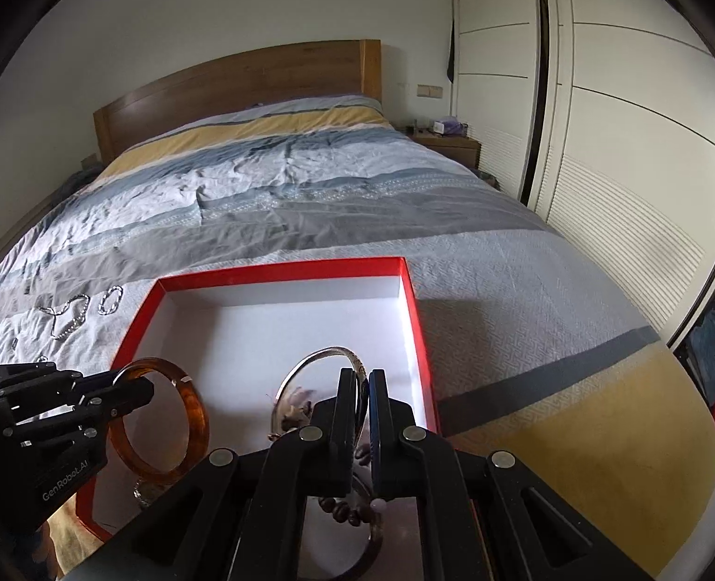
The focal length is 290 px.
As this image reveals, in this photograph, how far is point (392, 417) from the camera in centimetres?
8.5

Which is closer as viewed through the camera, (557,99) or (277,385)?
(277,385)

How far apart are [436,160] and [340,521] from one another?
66.1 centimetres

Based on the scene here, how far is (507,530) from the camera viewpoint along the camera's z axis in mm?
38

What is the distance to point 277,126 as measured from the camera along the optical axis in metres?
1.064

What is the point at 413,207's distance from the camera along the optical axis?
1.216 ft

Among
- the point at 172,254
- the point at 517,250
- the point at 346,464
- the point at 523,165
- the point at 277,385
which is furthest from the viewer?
the point at 523,165

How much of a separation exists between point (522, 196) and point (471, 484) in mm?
1422

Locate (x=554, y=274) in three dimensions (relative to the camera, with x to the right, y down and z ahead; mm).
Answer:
(205, -19, 249)

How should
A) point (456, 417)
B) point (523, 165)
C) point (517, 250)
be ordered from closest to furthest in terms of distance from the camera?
point (456, 417) → point (517, 250) → point (523, 165)

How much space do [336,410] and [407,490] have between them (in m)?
0.035

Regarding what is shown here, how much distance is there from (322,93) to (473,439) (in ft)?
5.632

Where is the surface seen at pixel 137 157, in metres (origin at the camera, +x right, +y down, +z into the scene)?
(-1.064, -0.658, 0.975)

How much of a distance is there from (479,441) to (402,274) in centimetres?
12.0

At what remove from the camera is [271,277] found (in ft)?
0.675

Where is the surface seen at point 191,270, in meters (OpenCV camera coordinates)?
(-0.173, -0.022, 0.265)

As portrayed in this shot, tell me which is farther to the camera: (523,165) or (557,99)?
(523,165)

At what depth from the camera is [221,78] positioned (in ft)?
3.776

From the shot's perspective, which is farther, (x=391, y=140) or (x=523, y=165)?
(x=523, y=165)

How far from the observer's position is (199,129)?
3.419ft

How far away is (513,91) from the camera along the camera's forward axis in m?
0.962

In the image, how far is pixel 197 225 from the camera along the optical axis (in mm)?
365

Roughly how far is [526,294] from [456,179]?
325 mm
